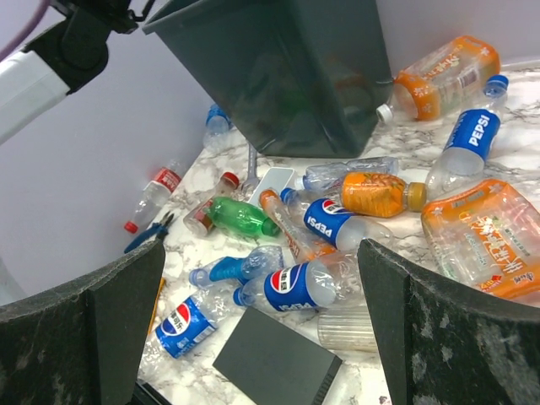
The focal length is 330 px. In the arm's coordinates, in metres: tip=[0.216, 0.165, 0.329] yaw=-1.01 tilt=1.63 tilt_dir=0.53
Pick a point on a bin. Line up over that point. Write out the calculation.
Bin: pixel (297, 69)
Where the gripper would land: below the image
Offset right in the image ≈ -0.003 m
Offset up in the image ≈ 0.380 m
Image right, in the arm's axes = (cos(yaw), sin(yaw)) = (cos(-1.01), sin(-1.01)) = (0.532, -0.847)
Image up, in the arm's axes = (-sin(yaw), cos(yaw)) = (0.847, 0.532)
Move = offset right * image right + offset up * image up = -0.003 * (0.532, -0.847) + 0.380 * (0.847, 0.532) = (0.320, 0.205) m
New position = tip + move = (0.216, 0.165) + (0.320, 0.205) = (0.536, 0.370) m
Length of the move = sqrt(0.320^2 + 0.205^2) = 0.380 m
Lined up already (within 0.02 m)? 0.380 >= 0.02, so no
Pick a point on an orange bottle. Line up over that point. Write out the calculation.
Orange bottle: pixel (375, 194)
Where the gripper would land: below the image
Offset right in the image ≈ 0.034 m
Offset up in the image ≈ 0.251 m
Image right, in the arm's axes = (cos(yaw), sin(yaw)) = (cos(-1.01), sin(-1.01)) = (0.532, -0.847)
Image up, in the arm's axes = (-sin(yaw), cos(yaw)) = (0.847, 0.532)
Move = offset right * image right + offset up * image up = 0.034 * (0.532, -0.847) + 0.251 * (0.847, 0.532) = (0.231, 0.105) m
New position = tip + move = (0.216, 0.165) + (0.231, 0.105) = (0.447, 0.270) m
Length of the move = sqrt(0.231^2 + 0.105^2) = 0.254 m
Lined up already (within 0.02 m)? 0.254 >= 0.02, so no
